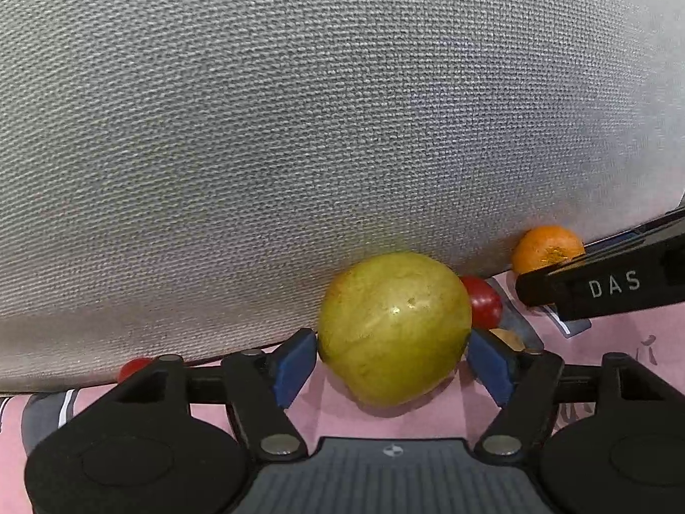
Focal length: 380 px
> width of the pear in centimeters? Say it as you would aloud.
Seven centimetres.
